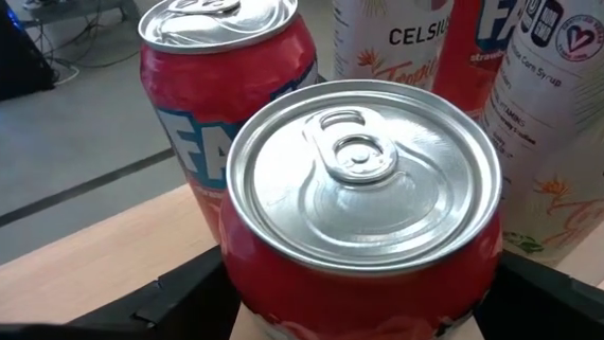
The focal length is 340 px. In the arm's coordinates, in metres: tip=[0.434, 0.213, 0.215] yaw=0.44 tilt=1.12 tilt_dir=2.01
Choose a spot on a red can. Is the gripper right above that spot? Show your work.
Red can: at (358, 233)
Going straight down, the gripper lands at: (355, 253)
Error right in the picture: about -0.003 m
Error up in the picture: about -0.024 m (measured in the arm's xy plane; from this camera angle, the point appears above the landing spot)
Picture right, in the arm's axes = (cos(yaw), sin(yaw)) = (cos(0.44), sin(0.44)) = (0.905, 0.426)
Picture up, in the arm's axes = (-sin(yaw), cos(yaw)) = (-0.426, 0.905)
Move = error right * picture right + error up * picture up = -0.003 * (0.905, 0.426) + (-0.024) * (-0.426, 0.905) = (0.008, -0.023) m
Target = tip + move = (0.434, 0.213) + (0.008, -0.023) = (0.442, 0.190) m
Distance to move = sqrt(0.008^2 + (-0.023)^2) = 0.024 m
Lined up (within 0.02 m)? 0.024 >= 0.02, so no
